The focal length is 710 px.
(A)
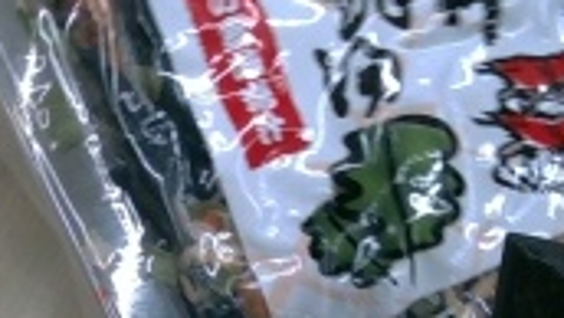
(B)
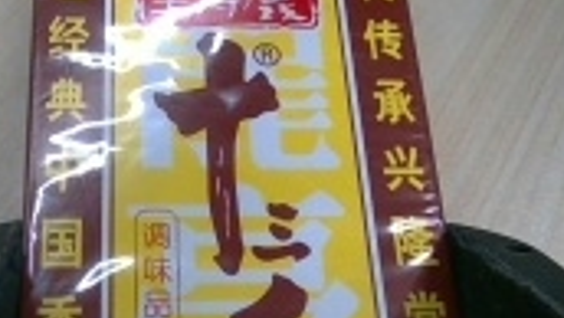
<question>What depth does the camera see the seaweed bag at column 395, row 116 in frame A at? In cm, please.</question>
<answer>13.4</answer>
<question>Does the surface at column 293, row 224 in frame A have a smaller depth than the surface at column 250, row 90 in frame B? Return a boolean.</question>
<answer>False</answer>
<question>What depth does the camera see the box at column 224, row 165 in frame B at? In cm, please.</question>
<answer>8.7</answer>
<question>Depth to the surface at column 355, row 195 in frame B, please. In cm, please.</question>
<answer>8.9</answer>
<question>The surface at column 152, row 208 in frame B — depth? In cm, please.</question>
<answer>8.3</answer>
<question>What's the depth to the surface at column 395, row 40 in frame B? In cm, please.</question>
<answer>10.0</answer>
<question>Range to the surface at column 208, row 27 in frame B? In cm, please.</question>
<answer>9.6</answer>
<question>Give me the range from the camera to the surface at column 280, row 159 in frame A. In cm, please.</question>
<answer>12.5</answer>
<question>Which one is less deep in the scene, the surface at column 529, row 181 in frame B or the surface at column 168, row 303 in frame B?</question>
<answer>surface at column 168, row 303 in frame B</answer>
